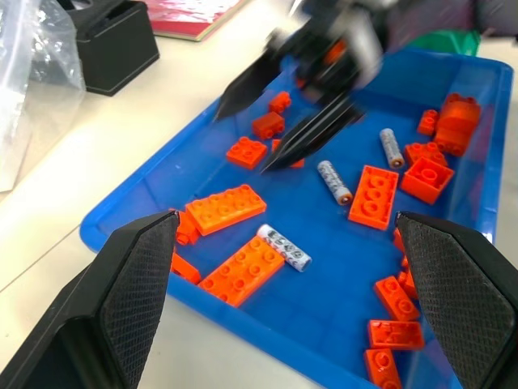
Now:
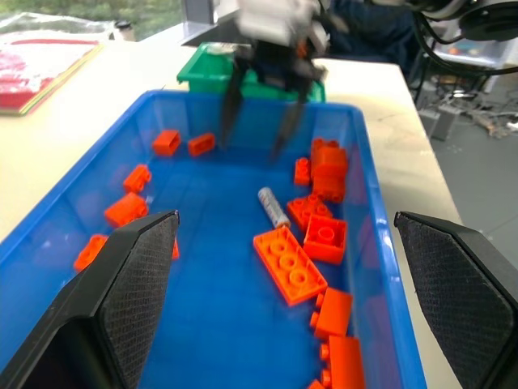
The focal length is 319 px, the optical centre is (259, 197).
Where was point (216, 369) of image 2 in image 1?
[314, 247]
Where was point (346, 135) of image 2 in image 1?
[486, 93]
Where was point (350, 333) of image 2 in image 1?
hidden
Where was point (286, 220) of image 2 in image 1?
[400, 158]
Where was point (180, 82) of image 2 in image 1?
hidden
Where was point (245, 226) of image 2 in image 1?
[362, 156]
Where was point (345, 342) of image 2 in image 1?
hidden
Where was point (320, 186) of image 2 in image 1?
[443, 137]
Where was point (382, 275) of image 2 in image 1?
[477, 207]
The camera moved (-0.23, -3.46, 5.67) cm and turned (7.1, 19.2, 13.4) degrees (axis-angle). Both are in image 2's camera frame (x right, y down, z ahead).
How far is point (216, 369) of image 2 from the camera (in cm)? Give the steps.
In image 1: (314, 247)
Lens distortion: small
Corrected for the turn = (314, 247) rotated by (-7.1, -19.2, -13.4) degrees = (222, 286)
Shift in y = 286 − 369 = -83 px
Pixels from centre = 286 − 197 = 89 px
Depth = (focal length × move down − pixels from centre × move ahead) ÷ shift = (319 × (-3.46) − 89 × 5.67) ÷ (-83) = (-1103.74 − 504.63) ÷ (-83) = -1608.37 ÷ (-83) = 19.4 cm
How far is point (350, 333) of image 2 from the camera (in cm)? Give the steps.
In image 1: hidden, so can't triangulate
Estimated depth ≈ 20.0 cm
